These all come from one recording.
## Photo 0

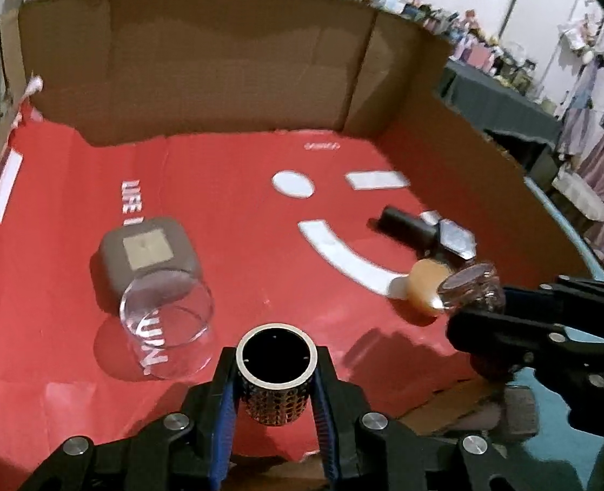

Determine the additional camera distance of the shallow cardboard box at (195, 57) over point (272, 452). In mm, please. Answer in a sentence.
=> It's 103 millimetres deeper.
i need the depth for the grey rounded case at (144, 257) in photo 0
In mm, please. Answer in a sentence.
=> Its depth is about 150 millimetres.
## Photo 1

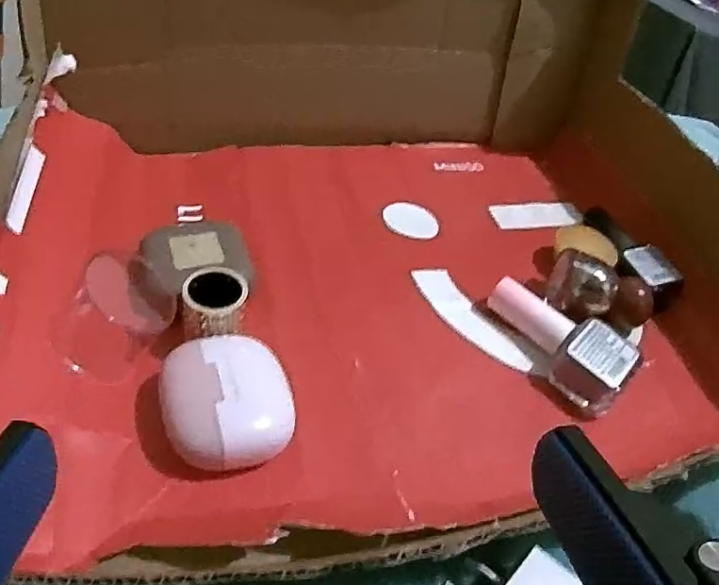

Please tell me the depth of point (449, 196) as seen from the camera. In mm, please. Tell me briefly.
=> Around 348 millimetres.
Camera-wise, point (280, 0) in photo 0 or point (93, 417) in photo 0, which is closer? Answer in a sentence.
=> The closer one is point (93, 417) in photo 0.
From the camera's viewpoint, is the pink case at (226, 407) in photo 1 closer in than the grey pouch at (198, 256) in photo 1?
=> yes
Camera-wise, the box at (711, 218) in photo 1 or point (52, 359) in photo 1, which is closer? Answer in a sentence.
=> Point (52, 359) in photo 1 is the nearer one.
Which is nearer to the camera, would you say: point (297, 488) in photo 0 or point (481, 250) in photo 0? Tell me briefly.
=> Should be point (297, 488) in photo 0.
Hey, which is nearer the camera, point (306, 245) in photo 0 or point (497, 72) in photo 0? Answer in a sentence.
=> Pretty sure it's point (306, 245) in photo 0.
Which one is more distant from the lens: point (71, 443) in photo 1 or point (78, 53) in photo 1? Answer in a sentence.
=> That would be point (78, 53) in photo 1.
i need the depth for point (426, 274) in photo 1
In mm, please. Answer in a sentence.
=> I'd say 289 millimetres.
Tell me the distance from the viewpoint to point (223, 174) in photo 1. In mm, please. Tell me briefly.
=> About 325 millimetres.
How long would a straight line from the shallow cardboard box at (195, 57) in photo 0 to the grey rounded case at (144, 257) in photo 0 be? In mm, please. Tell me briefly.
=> About 165 millimetres, straight-line.
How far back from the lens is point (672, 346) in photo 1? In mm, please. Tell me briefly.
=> Close to 280 millimetres.
